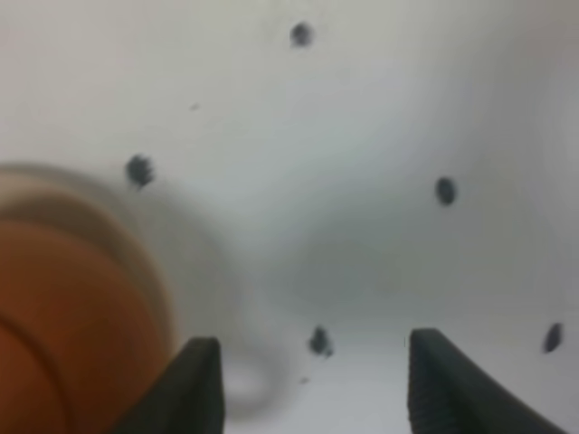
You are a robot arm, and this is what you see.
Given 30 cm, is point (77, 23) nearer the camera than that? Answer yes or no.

Yes

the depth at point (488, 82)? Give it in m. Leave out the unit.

0.205

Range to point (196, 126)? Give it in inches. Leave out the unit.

7.2

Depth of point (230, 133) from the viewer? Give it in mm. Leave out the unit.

186

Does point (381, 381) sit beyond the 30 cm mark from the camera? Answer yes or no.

No

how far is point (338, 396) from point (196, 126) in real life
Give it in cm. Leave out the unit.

10.8

